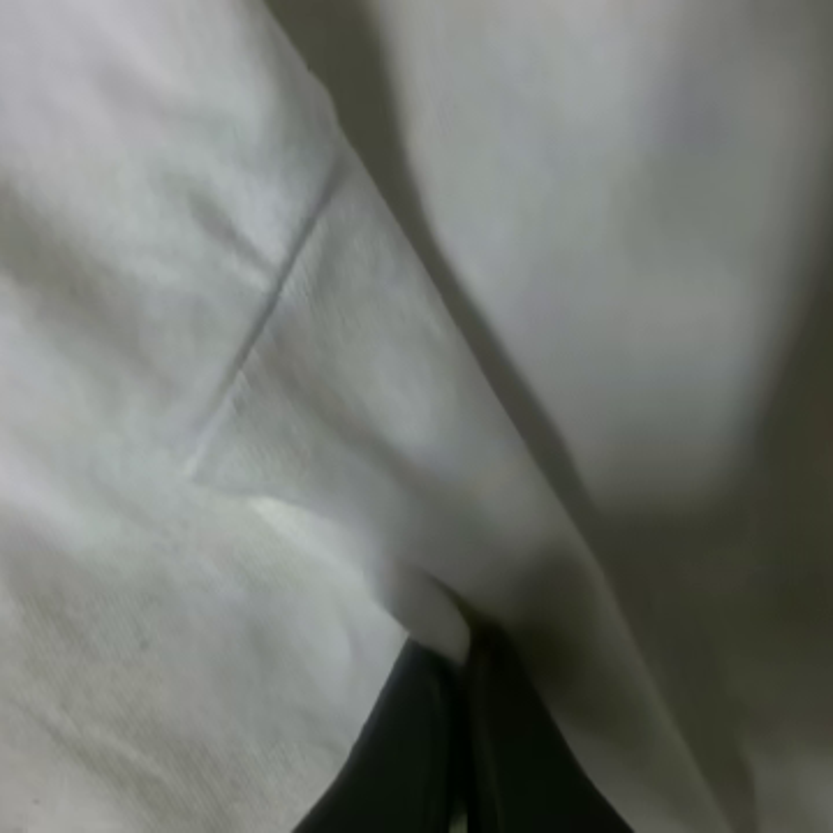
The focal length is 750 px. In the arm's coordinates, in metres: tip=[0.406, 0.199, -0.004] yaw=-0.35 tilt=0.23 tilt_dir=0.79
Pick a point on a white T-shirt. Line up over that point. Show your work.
White T-shirt: at (21, 417)
Where the gripper would land: (448, 677)
Gap right in the image ≈ -0.050 m
Gap up in the image ≈ 0.034 m
Image right, in the arm's axes = (cos(yaw), sin(yaw)) = (cos(-0.35), sin(-0.35)) = (0.939, -0.343)
Image up, in the arm's axes = (-sin(yaw), cos(yaw)) = (0.343, 0.939)
Move = gap right × image right + gap up × image up = -0.050 × (0.939, -0.343) + 0.034 × (0.343, 0.939) = (-0.035, 0.049) m
Goal = tip + move = (0.406, 0.199) + (-0.035, 0.049) = (0.371, 0.248) m
Length of the move = √((-0.035)² + 0.049²) = 0.060 m
Lined up to begin with (within 0.02 m)? 0.060 ≥ 0.02, so no
